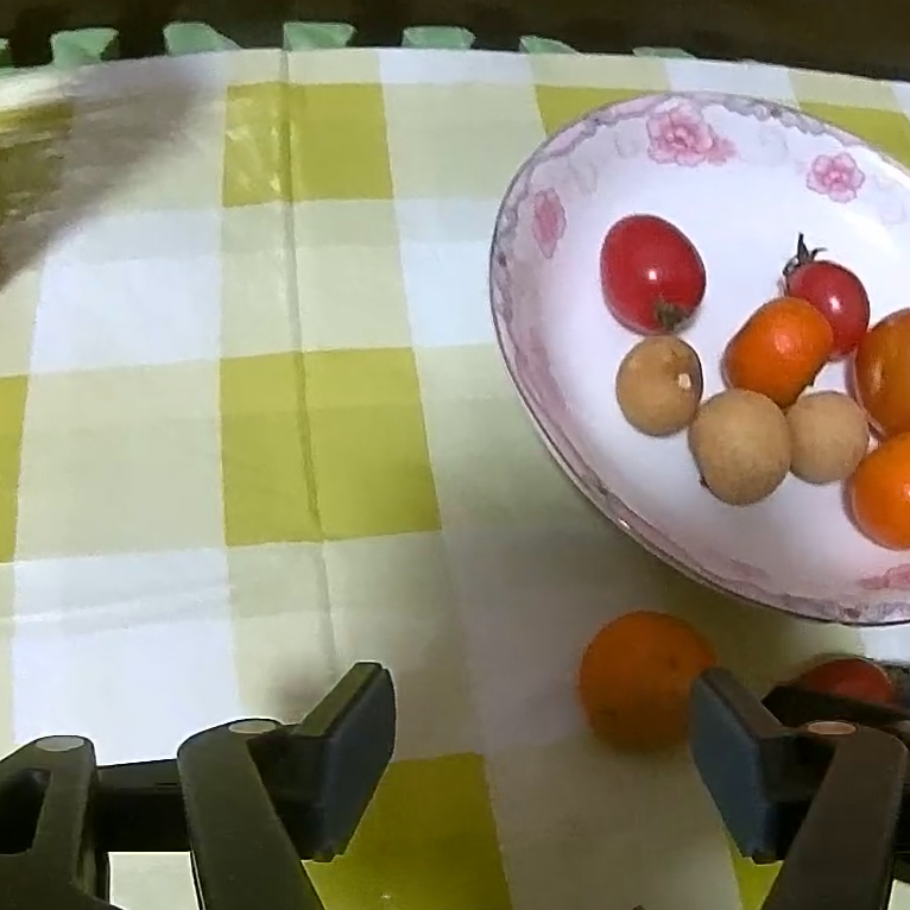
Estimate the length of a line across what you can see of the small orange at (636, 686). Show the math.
Physical size ≈ 3.4 cm
Edge pixels: (612, 747), (666, 614)
Apparent size = √((666 - 612)² + (747 - 614)²) = 144 px
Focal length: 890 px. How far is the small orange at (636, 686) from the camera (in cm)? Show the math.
Distance from the camera = focal length · physical size / apparent size = 890 · 3.4 / 144 = 21.0 cm
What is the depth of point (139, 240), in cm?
24.2
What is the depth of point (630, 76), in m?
0.318
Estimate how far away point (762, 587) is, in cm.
20.3
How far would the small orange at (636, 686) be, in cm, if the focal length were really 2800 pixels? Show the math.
Distance from the camera = focal length · physical size / apparent size = 2800 · 3.4 / 144 = 66.1 cm
